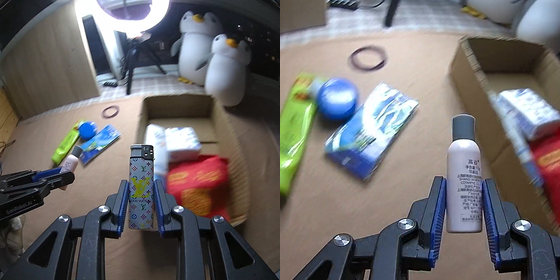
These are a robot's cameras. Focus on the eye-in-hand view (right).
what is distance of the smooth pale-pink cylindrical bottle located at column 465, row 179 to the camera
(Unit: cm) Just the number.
10.8
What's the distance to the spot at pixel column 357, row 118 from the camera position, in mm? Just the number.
235
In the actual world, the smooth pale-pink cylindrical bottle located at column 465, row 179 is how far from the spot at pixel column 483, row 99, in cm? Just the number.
13.1
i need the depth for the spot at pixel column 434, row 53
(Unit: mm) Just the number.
316
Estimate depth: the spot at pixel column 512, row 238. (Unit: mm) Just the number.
74
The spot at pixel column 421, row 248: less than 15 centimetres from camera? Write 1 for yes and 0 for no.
1
